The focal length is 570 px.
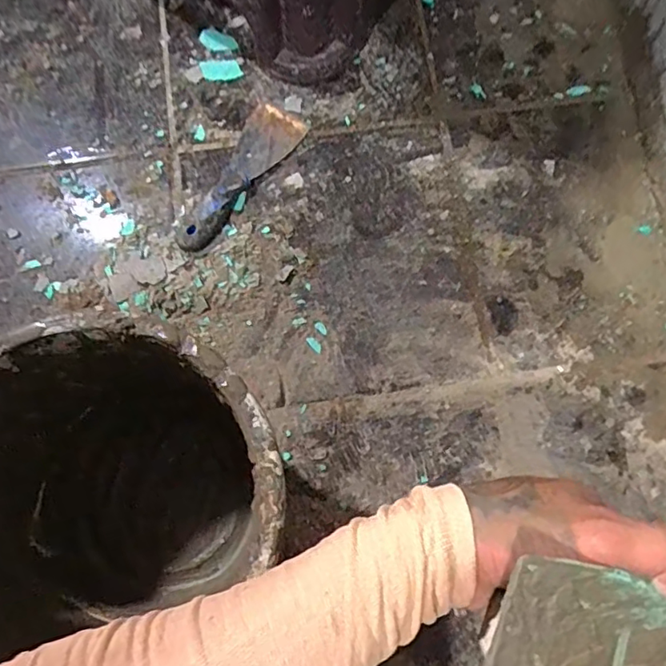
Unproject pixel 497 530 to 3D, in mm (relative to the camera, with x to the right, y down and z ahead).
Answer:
(72, 87, 249)

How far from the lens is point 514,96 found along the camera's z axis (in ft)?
2.114

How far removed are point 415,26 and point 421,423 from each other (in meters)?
0.458

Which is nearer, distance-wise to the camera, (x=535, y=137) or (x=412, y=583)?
(x=412, y=583)

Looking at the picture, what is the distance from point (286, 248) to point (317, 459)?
0.728 ft

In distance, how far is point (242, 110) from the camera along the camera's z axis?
0.636 metres

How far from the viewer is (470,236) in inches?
24.12

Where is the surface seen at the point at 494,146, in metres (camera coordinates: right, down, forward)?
(0.180, -0.209, 0.633)

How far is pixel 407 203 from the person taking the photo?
620 millimetres

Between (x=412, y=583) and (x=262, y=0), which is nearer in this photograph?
(x=412, y=583)

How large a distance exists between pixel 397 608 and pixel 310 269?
0.402 m

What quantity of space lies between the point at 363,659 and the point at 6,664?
6.27 inches

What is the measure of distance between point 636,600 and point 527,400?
1.115 ft

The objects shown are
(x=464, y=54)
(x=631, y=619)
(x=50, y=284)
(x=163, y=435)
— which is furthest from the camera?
(x=464, y=54)

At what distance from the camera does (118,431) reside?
1.659ft

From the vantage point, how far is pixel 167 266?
0.591 meters

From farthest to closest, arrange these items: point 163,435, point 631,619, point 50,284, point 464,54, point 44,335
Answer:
1. point 464,54
2. point 50,284
3. point 163,435
4. point 44,335
5. point 631,619

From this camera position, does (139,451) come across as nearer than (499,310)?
Yes

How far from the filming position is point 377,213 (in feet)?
2.017

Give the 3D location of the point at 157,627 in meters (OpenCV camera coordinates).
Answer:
(-0.079, 0.133, 0.255)

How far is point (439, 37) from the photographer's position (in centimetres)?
66.4

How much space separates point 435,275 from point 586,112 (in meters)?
0.260

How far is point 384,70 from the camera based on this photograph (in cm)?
65.6
